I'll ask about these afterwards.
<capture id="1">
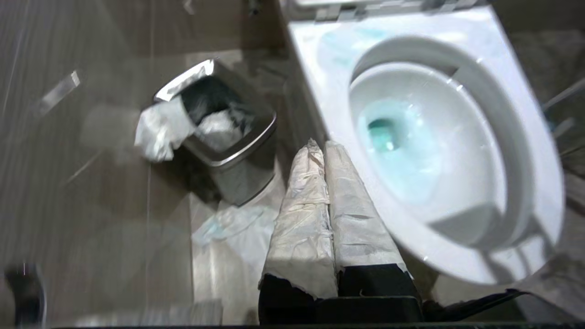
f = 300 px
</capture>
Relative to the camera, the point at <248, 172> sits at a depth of sixty-four centimetres.
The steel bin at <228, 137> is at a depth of sixty-two centimetres.
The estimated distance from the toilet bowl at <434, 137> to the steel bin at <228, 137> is forty-three centimetres.
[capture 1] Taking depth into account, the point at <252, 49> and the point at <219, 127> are forty-five centimetres apart.
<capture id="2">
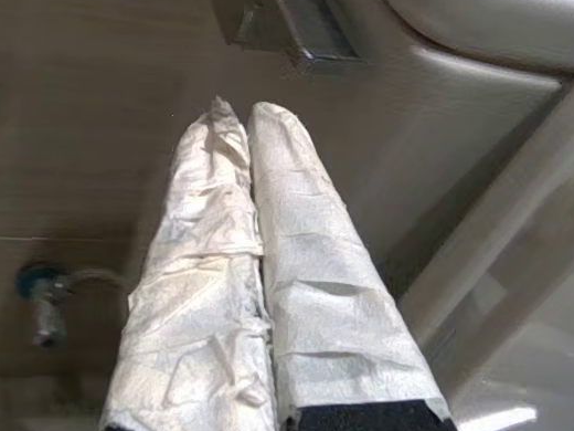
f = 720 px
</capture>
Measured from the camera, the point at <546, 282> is twenty-four centimetres away.
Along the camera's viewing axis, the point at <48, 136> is fifty-five centimetres out.
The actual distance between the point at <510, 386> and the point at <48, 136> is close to forty centimetres.
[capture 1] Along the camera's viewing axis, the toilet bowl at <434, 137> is sixty-one centimetres out.
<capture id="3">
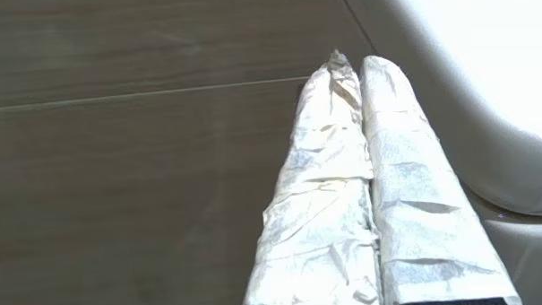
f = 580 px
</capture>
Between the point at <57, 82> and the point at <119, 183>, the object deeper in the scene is the point at <119, 183>.
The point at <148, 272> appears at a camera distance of fifty-five centimetres.
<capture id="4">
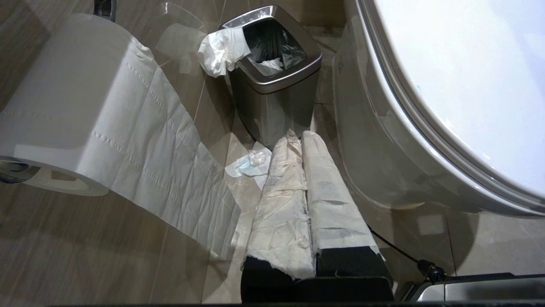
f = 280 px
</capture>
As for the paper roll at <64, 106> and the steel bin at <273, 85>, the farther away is the steel bin.
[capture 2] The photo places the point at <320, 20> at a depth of twenty-four centimetres.
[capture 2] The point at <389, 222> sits twenty-eight centimetres from the camera.
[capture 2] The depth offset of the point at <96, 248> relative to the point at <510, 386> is forty centimetres.
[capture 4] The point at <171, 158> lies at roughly twenty-four centimetres from the camera.
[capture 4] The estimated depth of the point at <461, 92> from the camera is thirty-five centimetres.
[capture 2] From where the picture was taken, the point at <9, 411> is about eighty-three centimetres away.
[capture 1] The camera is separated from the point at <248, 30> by ninety-four centimetres.
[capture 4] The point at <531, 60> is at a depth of thirty-six centimetres.
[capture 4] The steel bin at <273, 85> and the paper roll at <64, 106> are forty-four centimetres apart.
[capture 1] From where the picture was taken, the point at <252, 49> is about one hundred two centimetres away.
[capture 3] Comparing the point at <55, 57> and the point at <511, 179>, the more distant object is the point at <55, 57>.
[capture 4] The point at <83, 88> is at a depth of fifteen centimetres.
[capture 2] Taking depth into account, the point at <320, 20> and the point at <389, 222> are eight centimetres apart.
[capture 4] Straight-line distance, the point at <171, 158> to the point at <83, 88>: ten centimetres.
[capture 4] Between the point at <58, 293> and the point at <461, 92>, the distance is forty-nine centimetres.
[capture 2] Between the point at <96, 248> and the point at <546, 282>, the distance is fifty-two centimetres.
